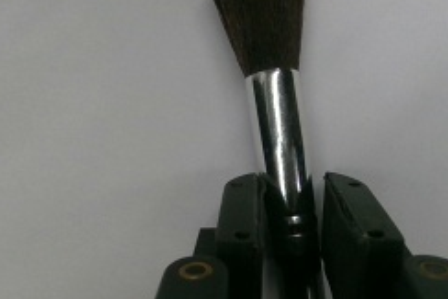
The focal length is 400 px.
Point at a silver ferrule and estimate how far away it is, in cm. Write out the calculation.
Pixel: (272, 85)
Opposite edges: (271, 70), (283, 203)
Size in the image = sqrt((283 - 271)**2 + (203 - 70)**2) = 134 px
True size ~ 3.0 cm
Depth = focal length * true size / size in the image = 400 * 3.0 / 134 = 9.0 cm
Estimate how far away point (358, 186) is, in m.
0.088
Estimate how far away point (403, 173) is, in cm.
10.8
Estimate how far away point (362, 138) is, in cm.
10.8
